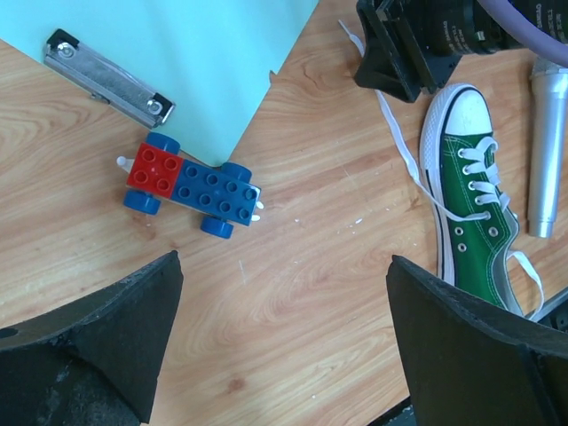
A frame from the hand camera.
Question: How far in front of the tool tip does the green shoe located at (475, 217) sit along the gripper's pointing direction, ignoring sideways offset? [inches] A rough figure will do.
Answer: 7 inches

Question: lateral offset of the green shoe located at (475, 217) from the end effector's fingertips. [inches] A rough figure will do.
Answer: Right: 8 inches

